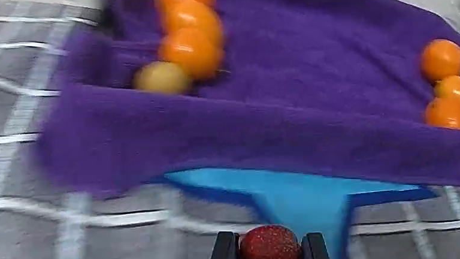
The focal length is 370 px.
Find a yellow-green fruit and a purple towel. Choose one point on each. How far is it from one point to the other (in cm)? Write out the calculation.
Yellow-green fruit: pixel (162, 76), depth ≈ 18.3 cm
Purple towel: pixel (322, 89), depth ≈ 24.6 cm
Gap across the image ≈ 9.2 cm
Depth gap = 24.6 - 18.3 = 6.3 cm
Total distance = √(gap across the image² + depth gap²) = √(9.2² + 6.3²) = 11.2 cm
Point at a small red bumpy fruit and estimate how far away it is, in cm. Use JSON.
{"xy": [269, 252], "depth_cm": 10.9}
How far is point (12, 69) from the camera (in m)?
0.181
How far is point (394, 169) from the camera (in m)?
0.198
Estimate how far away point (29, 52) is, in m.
0.195
